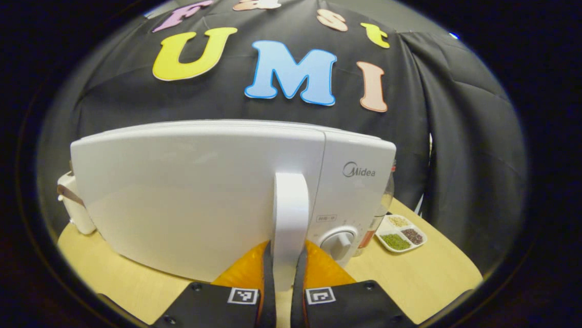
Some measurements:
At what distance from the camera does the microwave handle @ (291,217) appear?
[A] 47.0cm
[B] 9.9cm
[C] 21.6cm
B
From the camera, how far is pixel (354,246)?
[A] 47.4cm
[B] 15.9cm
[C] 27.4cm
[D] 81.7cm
B
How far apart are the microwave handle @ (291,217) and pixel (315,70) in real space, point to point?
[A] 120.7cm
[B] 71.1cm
B
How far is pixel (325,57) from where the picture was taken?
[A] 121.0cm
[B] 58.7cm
B
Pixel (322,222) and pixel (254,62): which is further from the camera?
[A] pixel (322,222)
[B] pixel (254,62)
B
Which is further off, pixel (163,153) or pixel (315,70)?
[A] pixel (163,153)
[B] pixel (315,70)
B
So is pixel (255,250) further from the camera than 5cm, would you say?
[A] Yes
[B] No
A
